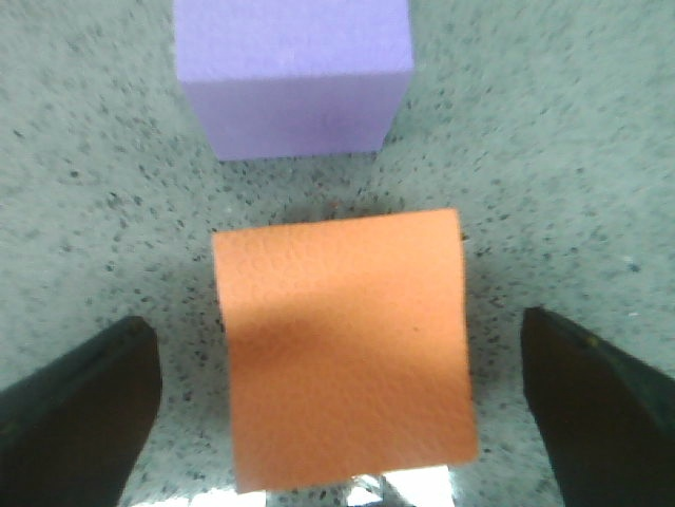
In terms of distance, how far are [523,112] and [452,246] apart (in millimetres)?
99

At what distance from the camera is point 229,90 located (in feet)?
0.45

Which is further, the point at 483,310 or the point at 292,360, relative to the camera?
the point at 483,310

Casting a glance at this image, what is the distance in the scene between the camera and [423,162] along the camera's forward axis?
0.19 m

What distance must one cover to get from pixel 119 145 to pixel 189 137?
2.5cm

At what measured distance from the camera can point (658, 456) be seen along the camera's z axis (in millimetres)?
67

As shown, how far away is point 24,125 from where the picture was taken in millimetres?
188

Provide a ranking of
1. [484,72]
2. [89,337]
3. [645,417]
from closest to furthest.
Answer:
[645,417] → [89,337] → [484,72]

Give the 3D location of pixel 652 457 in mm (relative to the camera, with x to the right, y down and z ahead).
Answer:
(41, 30, 68)

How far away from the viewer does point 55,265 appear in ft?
0.59

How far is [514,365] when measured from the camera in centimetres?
18.1

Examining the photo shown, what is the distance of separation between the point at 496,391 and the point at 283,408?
0.304ft

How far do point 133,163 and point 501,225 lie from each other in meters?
0.14

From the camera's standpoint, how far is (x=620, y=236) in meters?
0.19

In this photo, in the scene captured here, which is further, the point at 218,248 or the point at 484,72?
the point at 484,72

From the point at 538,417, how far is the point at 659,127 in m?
0.15

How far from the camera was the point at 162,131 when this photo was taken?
0.19m

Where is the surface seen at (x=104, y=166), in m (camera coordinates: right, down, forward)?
(-0.084, -0.023, 0.187)

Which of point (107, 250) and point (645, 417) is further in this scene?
point (107, 250)

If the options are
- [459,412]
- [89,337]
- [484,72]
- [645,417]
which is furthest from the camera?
[484,72]

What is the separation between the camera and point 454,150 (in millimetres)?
195

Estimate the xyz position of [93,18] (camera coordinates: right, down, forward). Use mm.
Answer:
(-93, -80, 197)

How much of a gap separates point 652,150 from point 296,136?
137 millimetres
